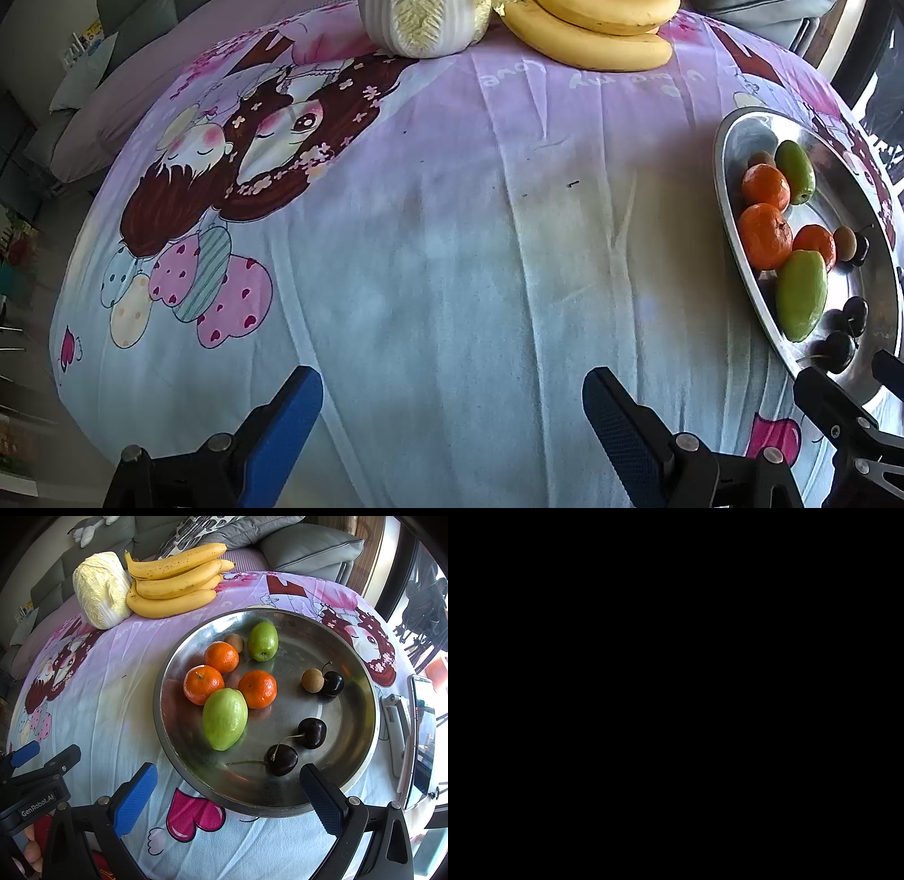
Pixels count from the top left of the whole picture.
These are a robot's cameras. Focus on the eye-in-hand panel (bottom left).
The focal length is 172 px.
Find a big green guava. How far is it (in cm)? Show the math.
Position in the image: (225, 719)
Edges: (224, 688), (224, 750)
Size in pixels = 750 - 688 = 62 px
Real size ≈ 5.2 cm
Distance from the camera = focal length × real size / size in pixels = 172 × 5.2 / 62 = 14.4 cm
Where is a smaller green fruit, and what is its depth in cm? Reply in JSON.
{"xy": [262, 641], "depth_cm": 17.0}
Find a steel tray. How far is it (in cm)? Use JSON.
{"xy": [280, 614], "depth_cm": 18.9}
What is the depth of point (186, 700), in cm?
17.4
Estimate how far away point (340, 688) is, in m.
0.15
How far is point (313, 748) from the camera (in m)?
0.14
